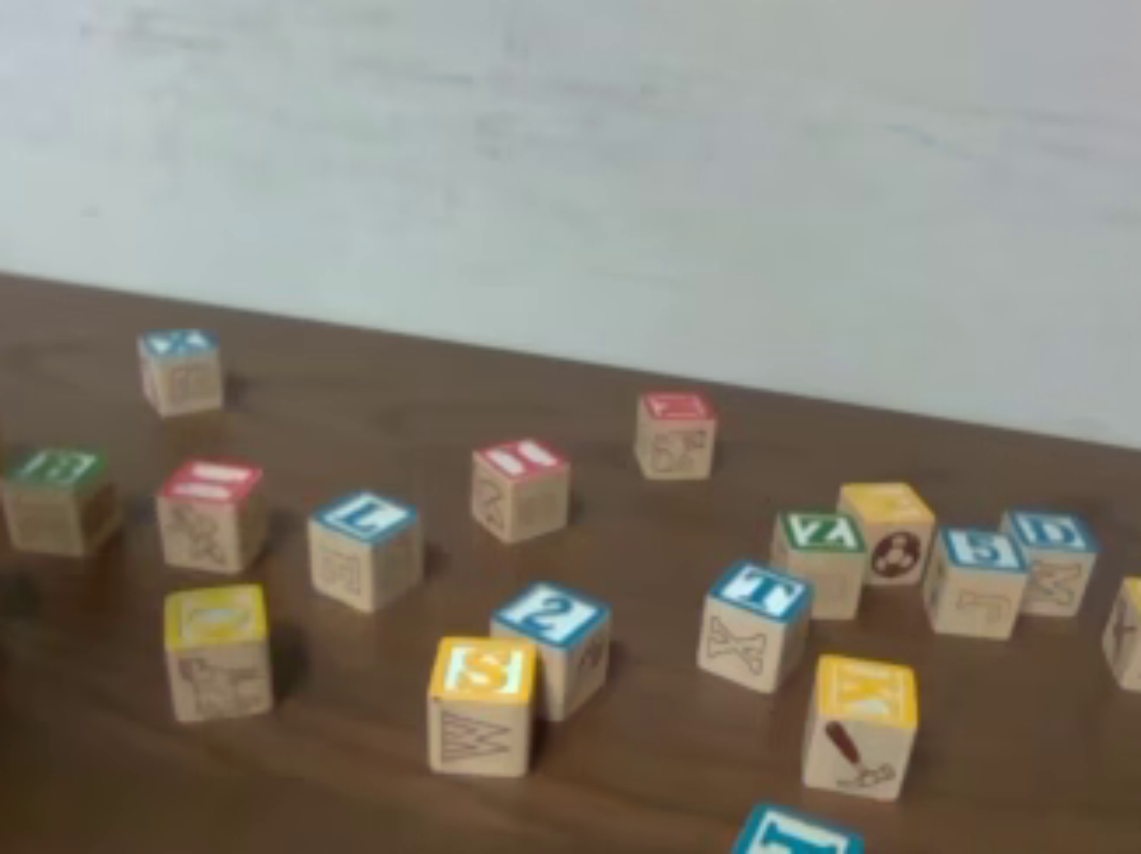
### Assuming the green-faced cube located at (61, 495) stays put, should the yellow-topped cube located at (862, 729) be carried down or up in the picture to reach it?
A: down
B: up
B: up

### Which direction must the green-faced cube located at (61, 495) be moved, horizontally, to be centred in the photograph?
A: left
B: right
B: right

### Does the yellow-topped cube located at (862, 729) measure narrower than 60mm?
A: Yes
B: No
A: Yes

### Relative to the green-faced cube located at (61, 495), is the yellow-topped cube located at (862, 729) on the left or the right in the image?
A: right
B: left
A: right

